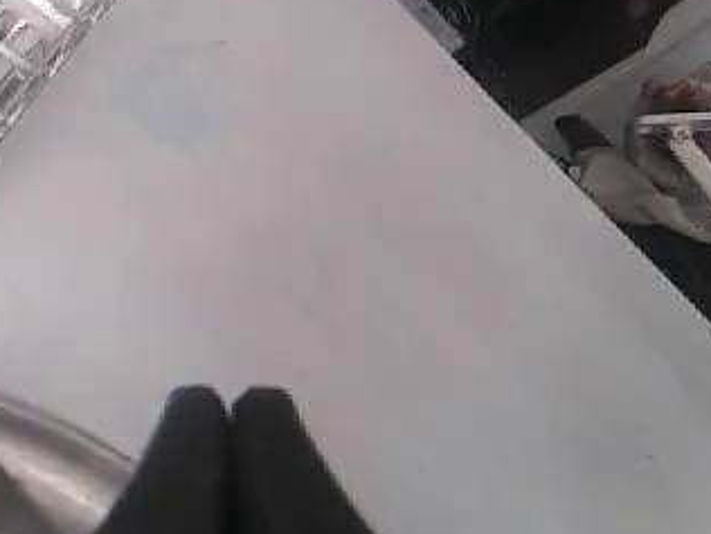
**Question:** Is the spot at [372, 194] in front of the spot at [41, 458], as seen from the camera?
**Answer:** no

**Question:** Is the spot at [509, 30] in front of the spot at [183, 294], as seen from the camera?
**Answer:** no

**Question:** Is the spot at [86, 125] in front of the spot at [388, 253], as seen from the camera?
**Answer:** yes

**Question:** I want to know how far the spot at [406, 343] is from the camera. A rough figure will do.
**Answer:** The estimated depth of the spot at [406, 343] from the camera is 46 cm.

